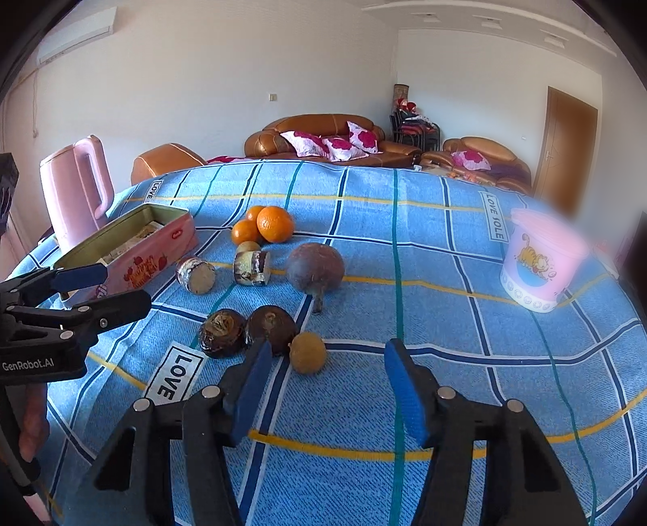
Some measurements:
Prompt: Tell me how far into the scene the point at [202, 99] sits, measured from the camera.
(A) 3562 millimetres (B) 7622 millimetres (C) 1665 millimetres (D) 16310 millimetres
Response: C

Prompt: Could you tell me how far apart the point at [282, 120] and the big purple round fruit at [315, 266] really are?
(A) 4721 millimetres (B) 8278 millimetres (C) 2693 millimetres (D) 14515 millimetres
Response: C

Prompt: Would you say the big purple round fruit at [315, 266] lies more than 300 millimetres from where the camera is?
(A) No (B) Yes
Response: A

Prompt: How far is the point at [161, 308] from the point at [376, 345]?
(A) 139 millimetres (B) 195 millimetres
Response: B

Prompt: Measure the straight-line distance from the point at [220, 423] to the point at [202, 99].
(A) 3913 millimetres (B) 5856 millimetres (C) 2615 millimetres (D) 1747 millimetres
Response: C

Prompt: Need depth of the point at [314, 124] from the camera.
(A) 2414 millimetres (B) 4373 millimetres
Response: A

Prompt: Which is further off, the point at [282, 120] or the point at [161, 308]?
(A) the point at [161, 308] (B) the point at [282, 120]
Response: B

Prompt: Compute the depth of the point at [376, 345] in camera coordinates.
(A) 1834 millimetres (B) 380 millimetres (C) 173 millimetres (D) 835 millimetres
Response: C

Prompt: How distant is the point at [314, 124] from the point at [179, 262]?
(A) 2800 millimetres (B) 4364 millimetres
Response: A

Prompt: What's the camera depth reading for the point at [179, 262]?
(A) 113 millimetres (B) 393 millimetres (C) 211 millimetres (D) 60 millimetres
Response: C

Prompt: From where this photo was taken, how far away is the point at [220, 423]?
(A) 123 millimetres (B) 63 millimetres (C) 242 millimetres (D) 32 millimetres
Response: B

